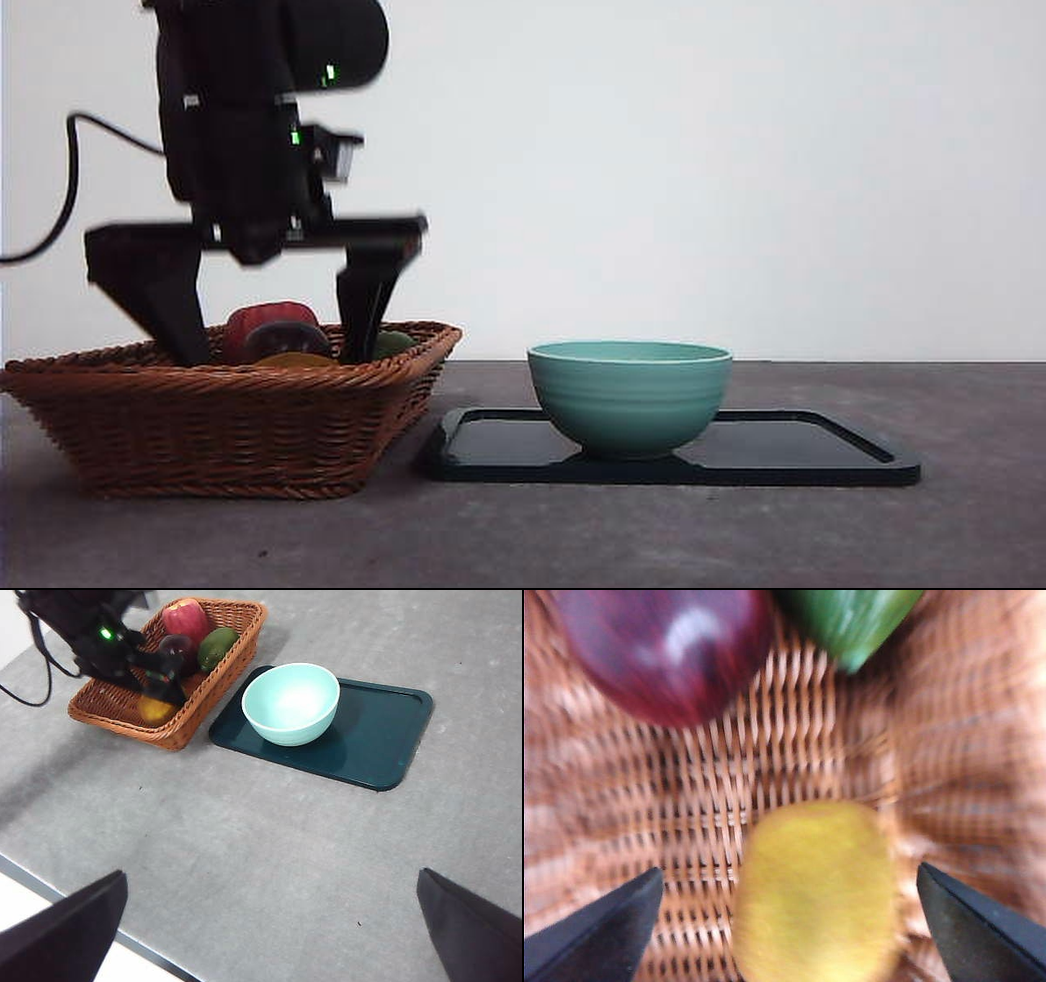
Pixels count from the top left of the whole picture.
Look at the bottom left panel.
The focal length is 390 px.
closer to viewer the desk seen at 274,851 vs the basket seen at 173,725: the desk
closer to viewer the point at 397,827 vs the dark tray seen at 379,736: the point at 397,827
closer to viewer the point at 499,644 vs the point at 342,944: the point at 342,944
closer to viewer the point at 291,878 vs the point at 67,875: the point at 291,878
